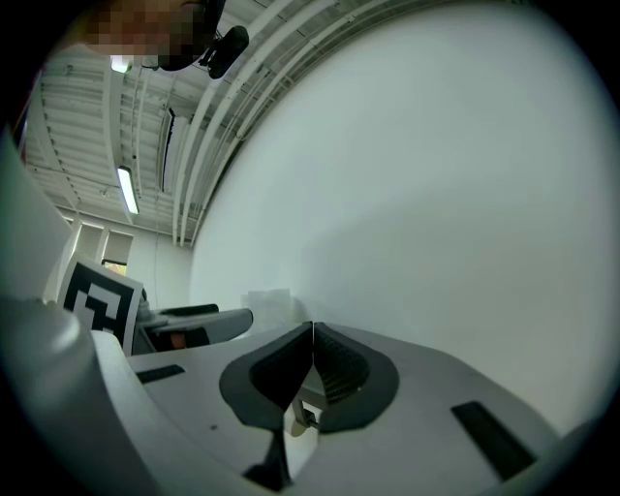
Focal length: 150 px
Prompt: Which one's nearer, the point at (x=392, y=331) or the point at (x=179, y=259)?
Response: point at (x=392, y=331)

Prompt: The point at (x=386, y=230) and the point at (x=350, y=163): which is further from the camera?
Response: point at (x=350, y=163)

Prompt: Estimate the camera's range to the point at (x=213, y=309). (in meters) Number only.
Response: 0.190

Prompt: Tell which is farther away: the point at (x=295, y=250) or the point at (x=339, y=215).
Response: point at (x=295, y=250)

